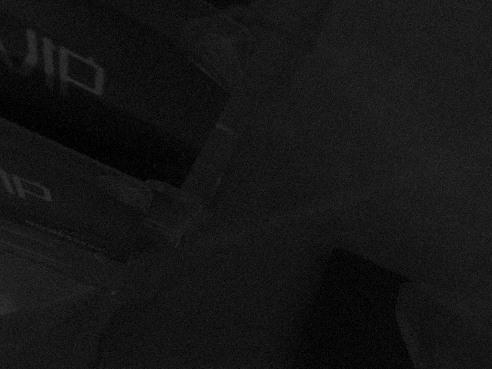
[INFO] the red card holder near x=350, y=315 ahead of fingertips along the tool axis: 1.6 cm
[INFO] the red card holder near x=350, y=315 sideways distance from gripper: right 3.9 cm
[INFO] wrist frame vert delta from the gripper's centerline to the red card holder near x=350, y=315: down 2.4 cm
